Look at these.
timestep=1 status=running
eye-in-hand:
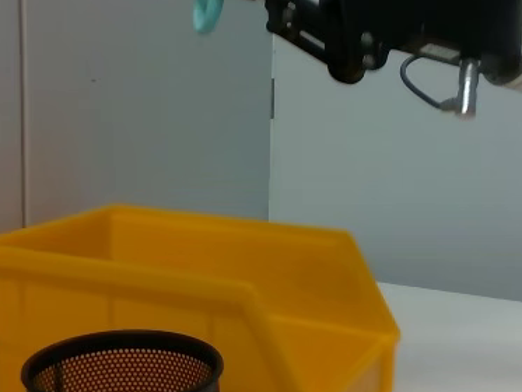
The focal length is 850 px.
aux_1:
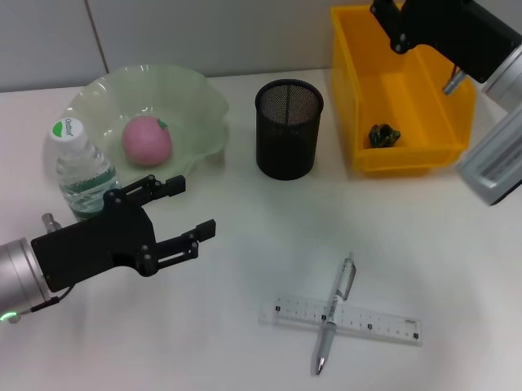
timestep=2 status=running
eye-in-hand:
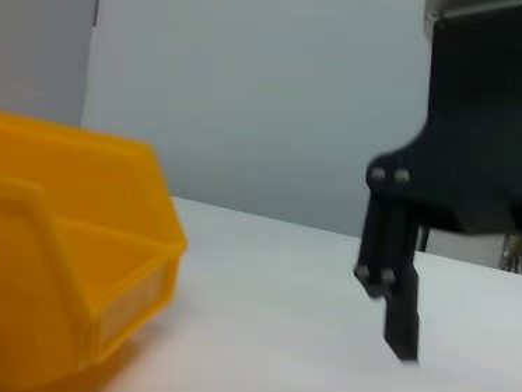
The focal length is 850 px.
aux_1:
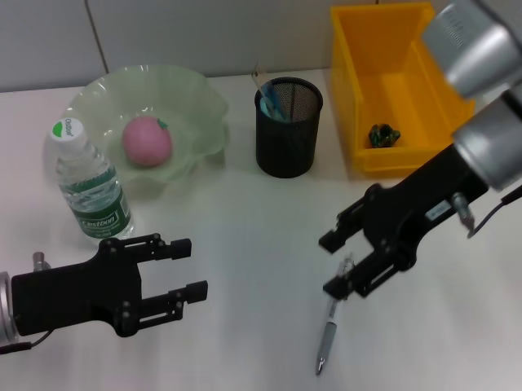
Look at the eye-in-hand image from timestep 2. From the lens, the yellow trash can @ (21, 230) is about 42.9 centimetres away.
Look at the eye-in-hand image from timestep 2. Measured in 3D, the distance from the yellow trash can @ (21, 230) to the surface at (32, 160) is 14.4 centimetres.
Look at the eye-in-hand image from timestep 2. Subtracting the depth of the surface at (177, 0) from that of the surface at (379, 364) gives -32.4 centimetres.
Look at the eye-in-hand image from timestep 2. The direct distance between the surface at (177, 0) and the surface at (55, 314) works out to 53.8 centimetres.
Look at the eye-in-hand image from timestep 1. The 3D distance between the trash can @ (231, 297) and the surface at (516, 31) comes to 20.1 centimetres.
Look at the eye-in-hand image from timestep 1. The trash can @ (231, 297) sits 42.5 centimetres from the camera.
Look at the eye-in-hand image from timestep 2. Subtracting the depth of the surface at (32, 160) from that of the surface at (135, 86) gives 36.4 centimetres.
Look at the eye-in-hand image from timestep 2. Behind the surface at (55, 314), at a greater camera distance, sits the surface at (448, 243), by 224.6 centimetres.
